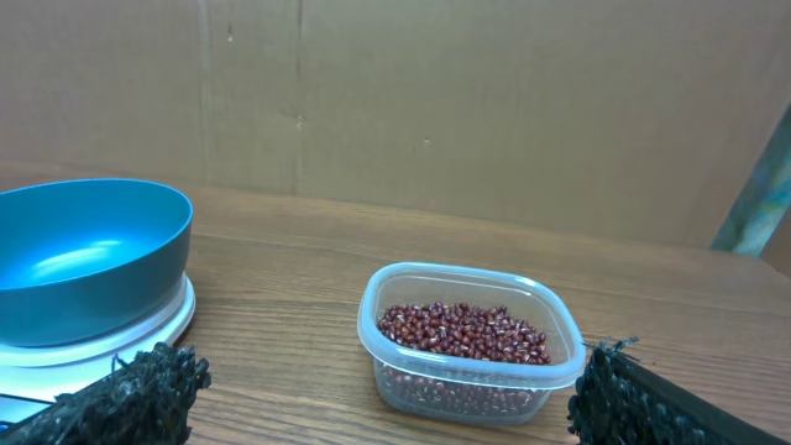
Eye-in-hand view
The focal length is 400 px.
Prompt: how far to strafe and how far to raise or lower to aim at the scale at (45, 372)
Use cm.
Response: 23 cm left; 13 cm down

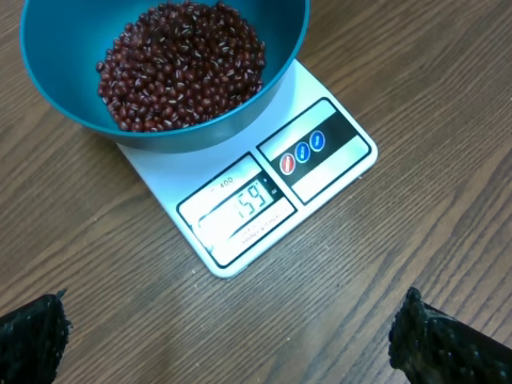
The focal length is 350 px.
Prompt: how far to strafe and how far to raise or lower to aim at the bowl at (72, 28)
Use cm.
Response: 11 cm left; 7 cm up

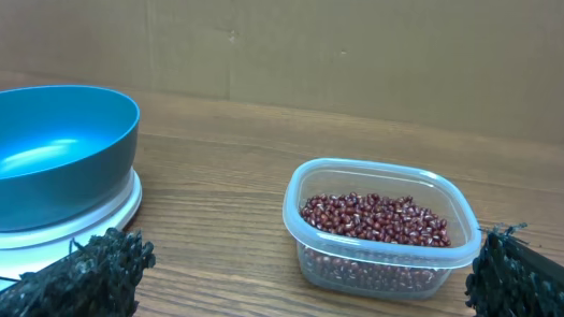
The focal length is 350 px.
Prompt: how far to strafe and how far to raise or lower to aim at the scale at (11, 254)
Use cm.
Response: 23 cm left; 13 cm down

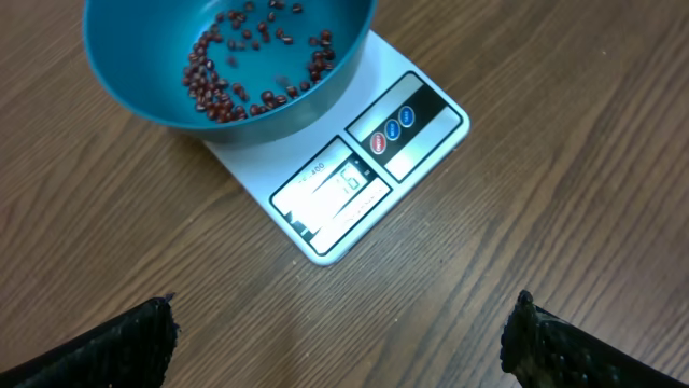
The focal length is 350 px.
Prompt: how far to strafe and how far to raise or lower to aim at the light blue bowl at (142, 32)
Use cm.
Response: 13 cm left; 7 cm up

